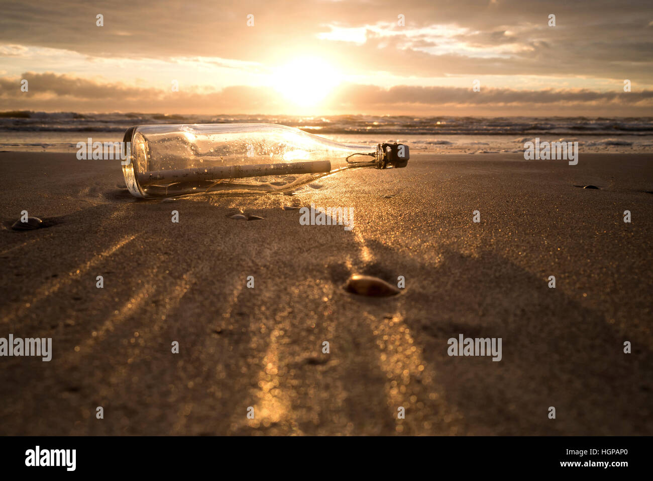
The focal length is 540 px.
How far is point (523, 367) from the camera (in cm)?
25.8
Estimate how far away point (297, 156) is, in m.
0.54
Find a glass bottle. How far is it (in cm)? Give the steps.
Pixel: (240, 159)
Edge pixels: (123, 165), (407, 155)
Apparent size = √((407 - 123)² + (165 - 155)²) = 284 px
Real size ≈ 27.8 cm
Depth = focal length × real size / apparent size = 540 × 27.8 / 284 = 52.9 cm
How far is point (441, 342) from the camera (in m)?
0.27
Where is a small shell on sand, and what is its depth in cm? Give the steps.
Pixel: (370, 287)
Edge pixels: (346, 283), (400, 291)
Apparent size = √((400 - 346)² + (291 - 283)²) = 55 px
Real size ≈ 3.1 cm
Depth = focal length × real size / apparent size = 540 × 3.1 / 55 = 30.4 cm
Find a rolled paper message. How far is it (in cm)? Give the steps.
Pixel: (235, 172)
Edge pixels: (139, 177), (330, 165)
Apparent size = √((330 - 139)² + (177 - 165)²) = 191 px
Real size ≈ 18.2 cm
Depth = focal length × real size / apparent size = 540 × 18.2 / 191 = 51.5 cm
